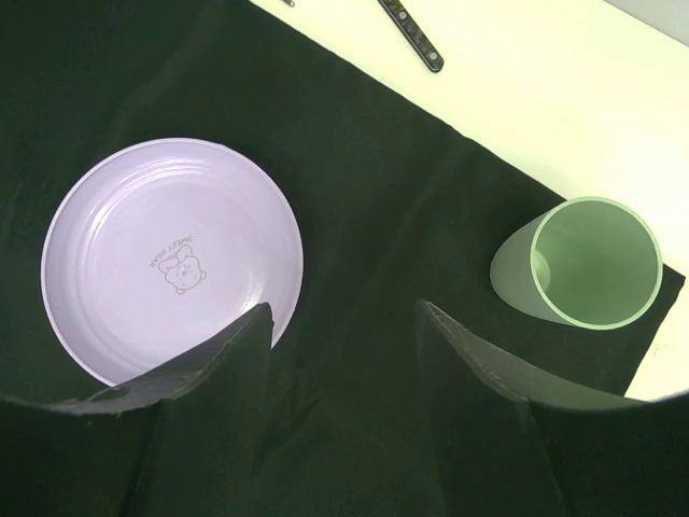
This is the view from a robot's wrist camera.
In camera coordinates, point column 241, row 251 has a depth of 339 mm.
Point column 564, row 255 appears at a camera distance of 323 mm.
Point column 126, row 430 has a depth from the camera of 53 mm.
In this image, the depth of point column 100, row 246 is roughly 336 mm.
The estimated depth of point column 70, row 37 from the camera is 364 mm.
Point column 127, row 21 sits 366 mm from the camera.
